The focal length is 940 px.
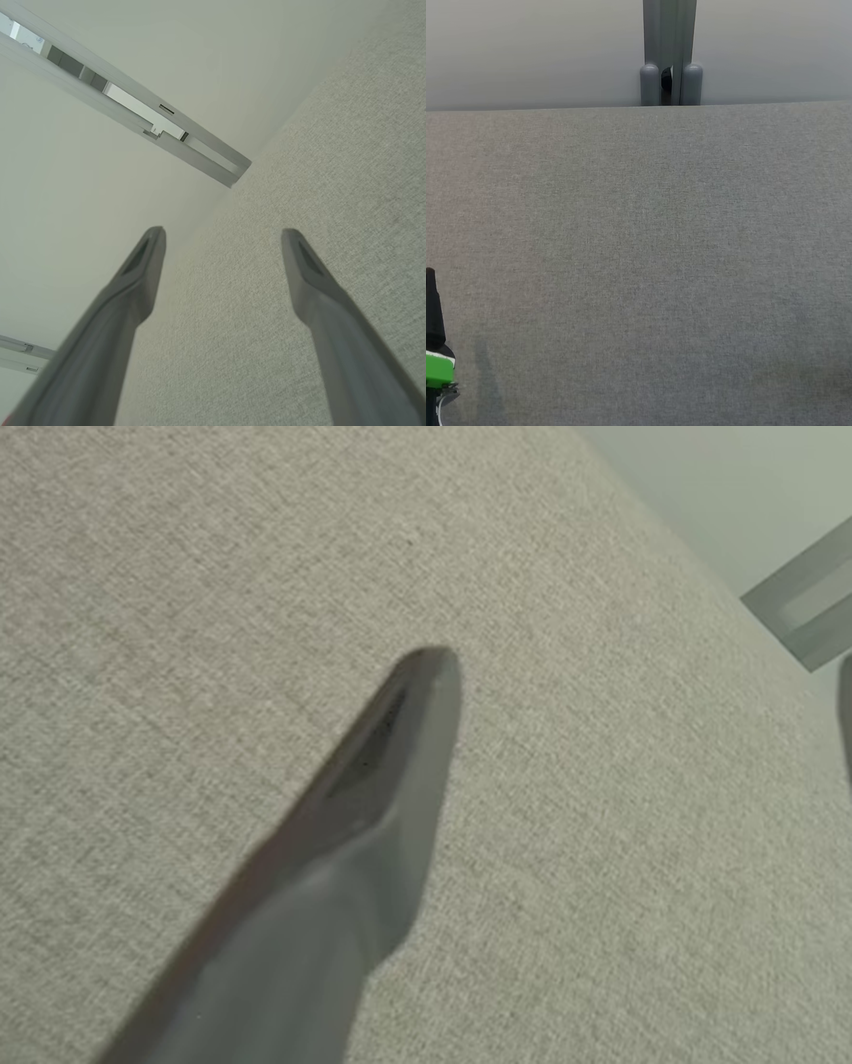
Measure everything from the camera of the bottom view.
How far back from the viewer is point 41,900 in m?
0.183

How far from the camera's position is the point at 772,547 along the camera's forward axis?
2.325 feet

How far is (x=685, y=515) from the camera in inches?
28.12

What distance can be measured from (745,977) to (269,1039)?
23.8cm

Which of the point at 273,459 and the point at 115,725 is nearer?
the point at 115,725

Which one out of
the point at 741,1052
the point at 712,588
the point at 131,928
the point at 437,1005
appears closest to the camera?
the point at 131,928

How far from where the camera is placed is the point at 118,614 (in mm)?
216

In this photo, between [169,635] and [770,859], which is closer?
[169,635]

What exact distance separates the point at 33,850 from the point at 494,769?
0.374 ft

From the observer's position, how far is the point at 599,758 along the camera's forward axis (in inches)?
11.37

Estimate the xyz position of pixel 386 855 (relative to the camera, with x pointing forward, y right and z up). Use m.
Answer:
(0.084, -0.003, -0.009)

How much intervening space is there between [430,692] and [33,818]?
116 millimetres

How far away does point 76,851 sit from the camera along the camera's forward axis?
0.190 meters

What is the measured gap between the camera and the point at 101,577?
0.713 feet

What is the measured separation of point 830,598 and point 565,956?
0.598m

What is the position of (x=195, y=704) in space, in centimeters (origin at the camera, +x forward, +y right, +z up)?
(21.7, -4.9, 0.9)

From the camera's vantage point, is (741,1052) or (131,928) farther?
(741,1052)

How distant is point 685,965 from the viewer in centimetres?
26.6

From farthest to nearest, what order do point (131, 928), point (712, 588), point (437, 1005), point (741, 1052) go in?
point (712, 588) → point (741, 1052) → point (437, 1005) → point (131, 928)

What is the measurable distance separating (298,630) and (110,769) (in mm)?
62

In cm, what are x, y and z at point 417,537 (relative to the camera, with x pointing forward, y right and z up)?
(28.9, -0.3, 6.4)

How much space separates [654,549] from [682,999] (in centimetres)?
21.5

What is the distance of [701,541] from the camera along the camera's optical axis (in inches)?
28.54
